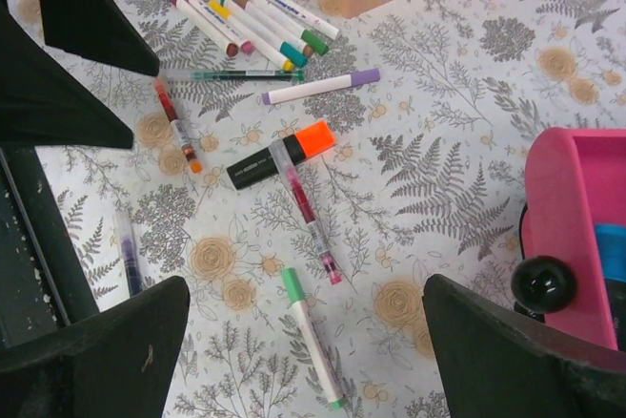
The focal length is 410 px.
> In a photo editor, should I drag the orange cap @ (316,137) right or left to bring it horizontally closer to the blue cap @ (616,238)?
right
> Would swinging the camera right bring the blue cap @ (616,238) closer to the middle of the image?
yes
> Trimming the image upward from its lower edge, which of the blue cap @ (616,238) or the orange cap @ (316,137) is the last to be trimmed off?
the orange cap
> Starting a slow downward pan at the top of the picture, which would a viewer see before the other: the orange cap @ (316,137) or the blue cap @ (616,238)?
the orange cap
